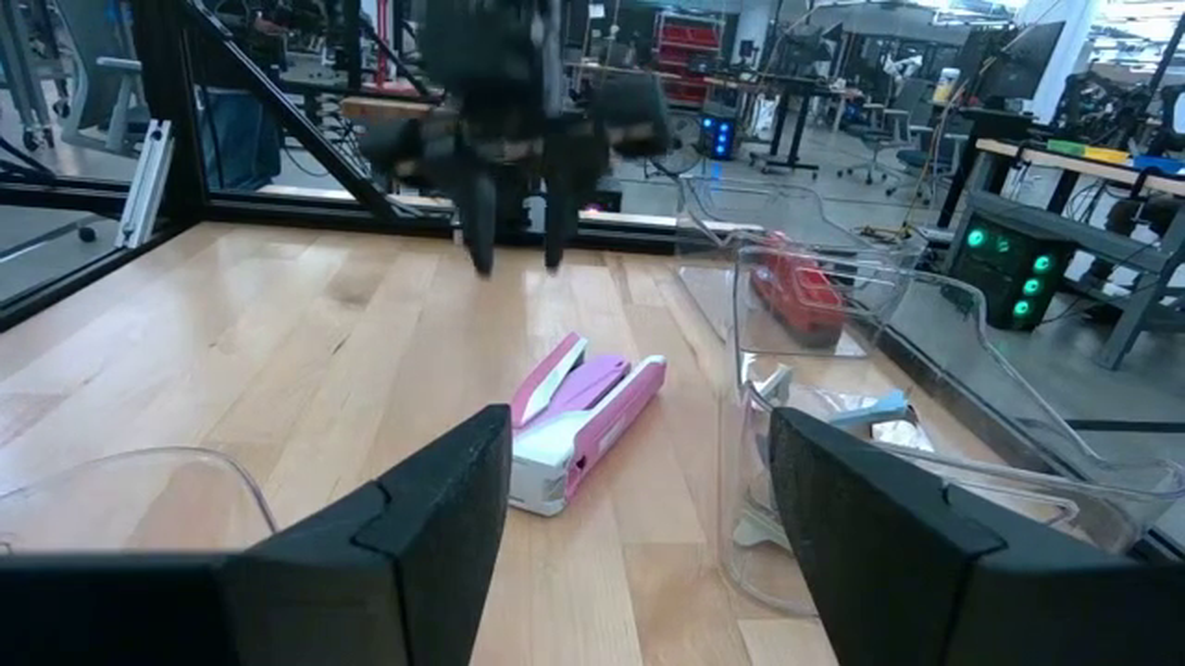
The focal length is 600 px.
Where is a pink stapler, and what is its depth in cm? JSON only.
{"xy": [578, 404], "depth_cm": 36.3}
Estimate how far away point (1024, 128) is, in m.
3.390
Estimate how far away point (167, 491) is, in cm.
30.5
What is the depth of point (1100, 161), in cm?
265.0
